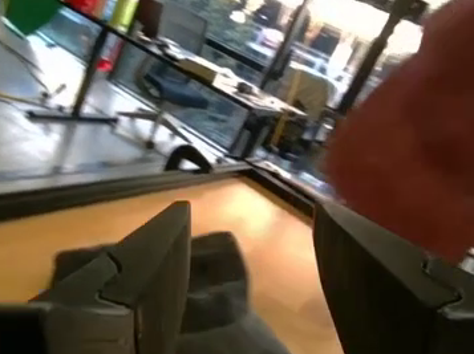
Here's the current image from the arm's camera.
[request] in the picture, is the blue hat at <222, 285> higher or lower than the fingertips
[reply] lower
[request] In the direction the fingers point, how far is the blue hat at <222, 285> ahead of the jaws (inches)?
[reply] 7.7
